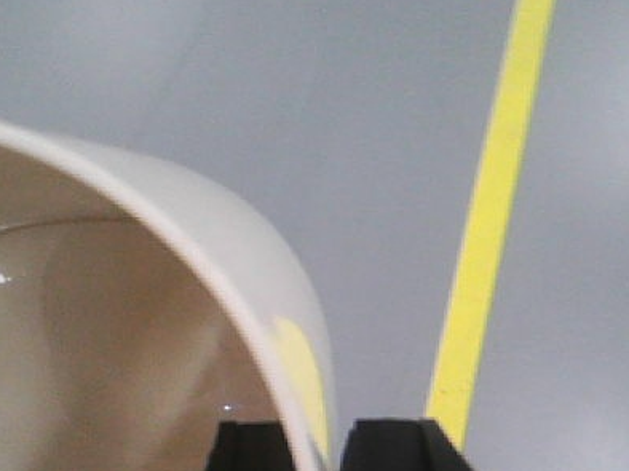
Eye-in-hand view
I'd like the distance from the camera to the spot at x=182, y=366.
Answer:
About 18.5 cm
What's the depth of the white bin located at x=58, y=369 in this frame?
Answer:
About 18.8 cm
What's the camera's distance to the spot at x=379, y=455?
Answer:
About 9.9 cm
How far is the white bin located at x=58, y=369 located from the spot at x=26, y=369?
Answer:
About 0.7 cm
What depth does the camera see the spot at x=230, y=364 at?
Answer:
About 18.1 cm
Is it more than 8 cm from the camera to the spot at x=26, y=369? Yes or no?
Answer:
Yes
